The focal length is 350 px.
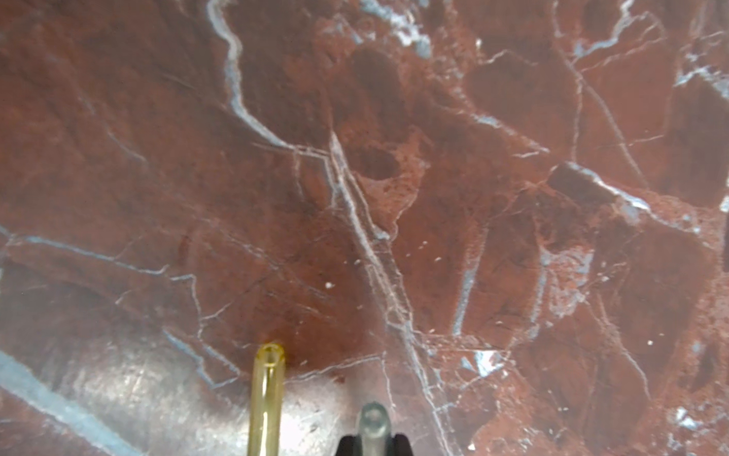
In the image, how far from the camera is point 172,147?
0.096 metres

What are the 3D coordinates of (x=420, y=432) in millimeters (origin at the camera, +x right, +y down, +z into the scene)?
(21, 70, 120)

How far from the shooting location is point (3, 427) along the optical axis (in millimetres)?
93

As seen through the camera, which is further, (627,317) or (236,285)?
(627,317)

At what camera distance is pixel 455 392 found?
0.122 metres

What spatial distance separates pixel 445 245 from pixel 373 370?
0.046 meters

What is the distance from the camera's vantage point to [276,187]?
0.103 metres

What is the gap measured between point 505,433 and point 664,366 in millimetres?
79

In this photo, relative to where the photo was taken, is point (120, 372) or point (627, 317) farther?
point (627, 317)

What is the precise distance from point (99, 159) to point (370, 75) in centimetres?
7.6

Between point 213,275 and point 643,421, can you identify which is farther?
point 643,421

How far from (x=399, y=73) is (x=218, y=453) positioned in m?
0.123

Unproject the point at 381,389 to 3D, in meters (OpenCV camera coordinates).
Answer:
(0.006, 0.052, 0.116)

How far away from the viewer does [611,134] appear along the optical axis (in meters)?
0.126

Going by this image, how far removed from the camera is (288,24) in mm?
99

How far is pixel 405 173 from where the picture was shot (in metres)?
0.111

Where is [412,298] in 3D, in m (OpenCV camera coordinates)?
(0.016, 0.022, 0.115)

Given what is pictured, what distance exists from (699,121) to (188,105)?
180 millimetres

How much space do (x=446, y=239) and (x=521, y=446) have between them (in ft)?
0.287

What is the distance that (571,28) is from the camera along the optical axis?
118 mm

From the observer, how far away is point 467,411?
0.124 m
